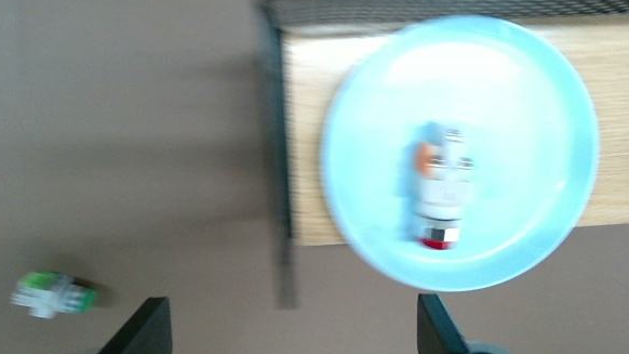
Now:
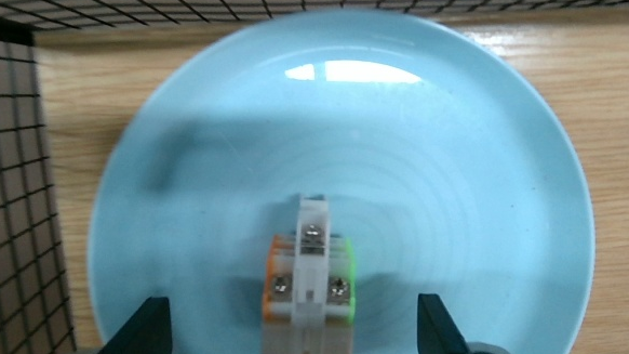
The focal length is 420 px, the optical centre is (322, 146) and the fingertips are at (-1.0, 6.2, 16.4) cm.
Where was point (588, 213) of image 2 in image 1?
[595, 131]
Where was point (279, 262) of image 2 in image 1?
[431, 149]
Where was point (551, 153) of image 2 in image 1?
[575, 97]
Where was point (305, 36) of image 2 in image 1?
[444, 32]
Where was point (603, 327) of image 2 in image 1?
[601, 205]
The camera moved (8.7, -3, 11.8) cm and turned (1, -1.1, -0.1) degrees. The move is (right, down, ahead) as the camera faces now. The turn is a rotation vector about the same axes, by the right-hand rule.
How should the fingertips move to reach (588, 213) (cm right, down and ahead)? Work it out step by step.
Match in image 1: (595, 131)
Lens distortion: small
Without the rotation = (595, 131) rotated by (-1, 1.1, 0.1) degrees = (607, 139)
Disparity in y = 139 - 213 = -74 px
Pixels from centre = 139 - 146 = -7 px
Depth = (focal length * move down - pixels from centre * move ahead) / disparity = (420 * (-3) - (-7) * 11.8) / (-74) = (-1260 - (-82.6)) / (-74) = -1177.4 / (-74) = 15.9 cm
Right of the camera = (x - centre x) * depth / focal length = (588 - 322) * 15.9 / 420 = 10.1 cm
Down from the camera = (y - centre y) * depth / focal length = (213 - 146) * 15.9 / 420 = 2.5 cm
Offset = (right, down, depth) - fingertips = (10.1, 2.5, 15.9) - (-1.0, 6.2, 16.4) = (11.1, -3.7, -0.5) cm
Between the fingers? no
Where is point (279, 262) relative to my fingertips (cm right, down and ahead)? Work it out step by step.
Match in image 1: (431, 149)
Lens distortion: small
Without the rotation = (431, 149) rotated by (-1, 1.1, 0.1) degrees = (440, 157)
Disparity in x = 440 - 279 = 161 px
Pixels from centre = 440 - 322 = 118 px
Depth = (focal length * move right - pixels from centre * move ahead) / disparity = (420 * 8.7 - 118 * 11.8) / 161 = (3654 - 1392.4) / 161 = 2261.6 / 161 = 14.0 cm
Right of the camera = (x - centre x) * depth / focal length = (279 - 322) * 14.0 / 420 = -1.4 cm
Down from the camera = (y - centre y) * depth / focal length = (262 - 146) * 14.0 / 420 = 3.9 cm
Offset = (right, down, depth) - fingertips = (-1.4, 3.9, 14.0) - (-1.0, 6.2, 16.4) = (-0.4, -2.3, -2.4) cm
Between the fingers? no
